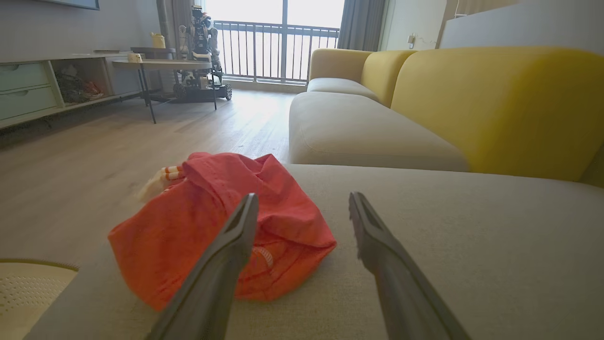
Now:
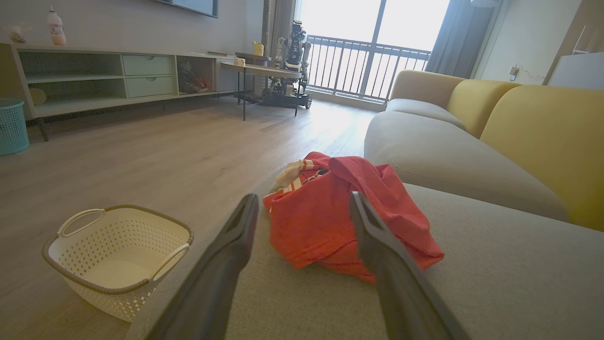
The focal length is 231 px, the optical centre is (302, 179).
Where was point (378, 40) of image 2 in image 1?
[288, 21]
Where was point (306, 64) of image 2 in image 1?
[217, 52]
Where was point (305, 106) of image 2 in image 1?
[225, 98]
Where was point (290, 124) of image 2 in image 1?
[211, 120]
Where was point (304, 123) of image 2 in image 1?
[227, 116]
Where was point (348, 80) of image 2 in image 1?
[267, 65]
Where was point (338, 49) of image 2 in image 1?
[249, 33]
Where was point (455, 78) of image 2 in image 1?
[364, 52]
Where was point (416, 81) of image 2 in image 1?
[329, 59]
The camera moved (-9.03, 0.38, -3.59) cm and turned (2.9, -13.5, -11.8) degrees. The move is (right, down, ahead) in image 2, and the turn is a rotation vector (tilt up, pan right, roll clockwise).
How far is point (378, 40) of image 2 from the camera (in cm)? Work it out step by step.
In image 1: (288, 21)
Lens distortion: small
With the camera's turn undone = (288, 21) rotated by (-2.9, 13.5, 11.8) degrees = (374, 39)
Parallax in x = 374 - 378 = -4 px, too small to triangulate
Estimated depth ≈ 355.1 cm
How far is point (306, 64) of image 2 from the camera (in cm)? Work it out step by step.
In image 1: (217, 52)
Lens distortion: small
With the camera's turn undone = (217, 52) rotated by (-2.9, 13.5, 11.8) degrees = (300, 64)
Parallax in x = 300 - 306 = -6 px, too small to triangulate
Estimated depth ≈ 295.8 cm
